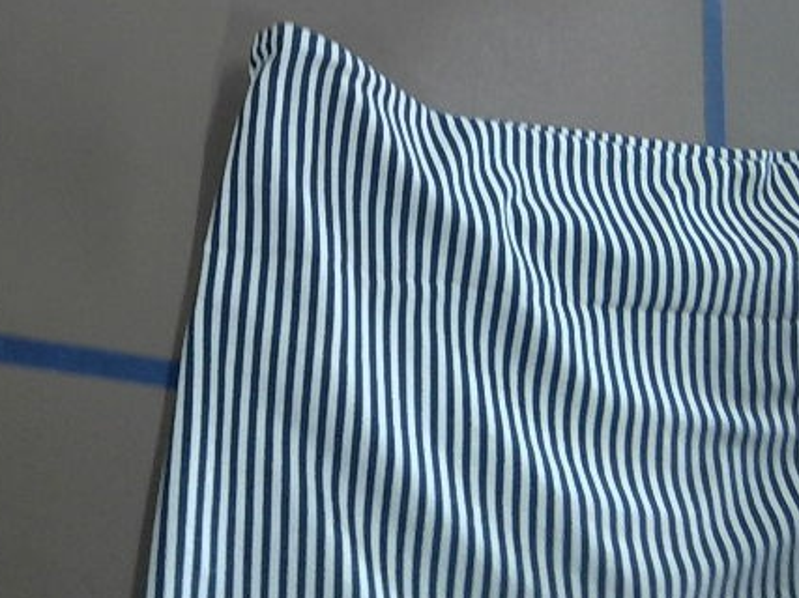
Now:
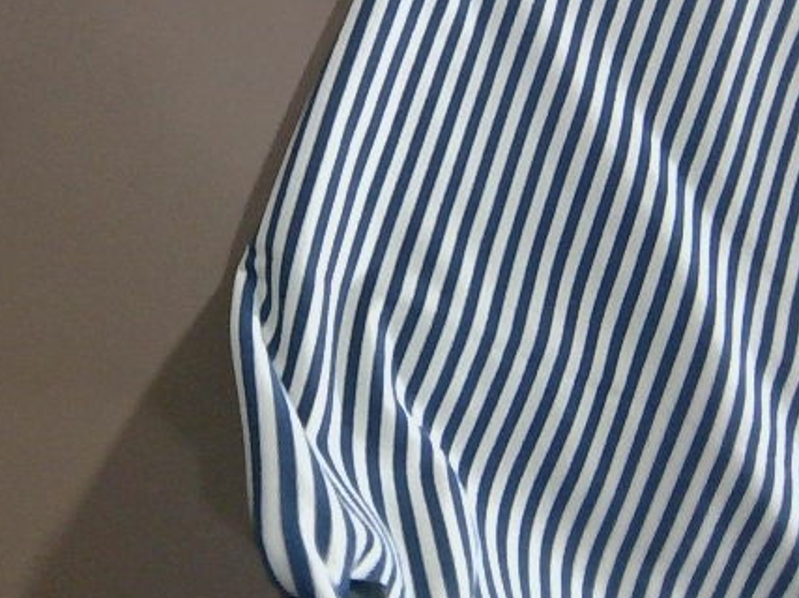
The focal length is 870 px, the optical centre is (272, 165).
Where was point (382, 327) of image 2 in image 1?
out of view
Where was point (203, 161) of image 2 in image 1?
out of view
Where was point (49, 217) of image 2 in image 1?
out of view
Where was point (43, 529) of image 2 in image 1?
out of view
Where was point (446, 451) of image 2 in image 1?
out of view
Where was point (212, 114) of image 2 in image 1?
out of view
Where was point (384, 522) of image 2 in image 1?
out of view
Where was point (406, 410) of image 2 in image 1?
out of view
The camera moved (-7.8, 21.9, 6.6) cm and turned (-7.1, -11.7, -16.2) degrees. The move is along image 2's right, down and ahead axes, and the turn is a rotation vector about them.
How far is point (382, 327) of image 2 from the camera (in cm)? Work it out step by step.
Match in image 1: out of view, so can't triangulate
Depth by eye ≈ 21.6 cm
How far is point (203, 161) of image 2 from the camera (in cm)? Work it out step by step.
Match in image 1: out of view, so can't triangulate
Depth by eye ≈ 22.0 cm
